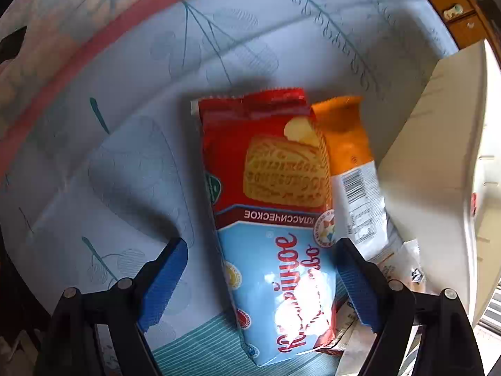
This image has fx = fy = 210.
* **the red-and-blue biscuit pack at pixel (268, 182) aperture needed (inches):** 2.2
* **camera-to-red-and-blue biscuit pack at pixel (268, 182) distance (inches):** 3.6
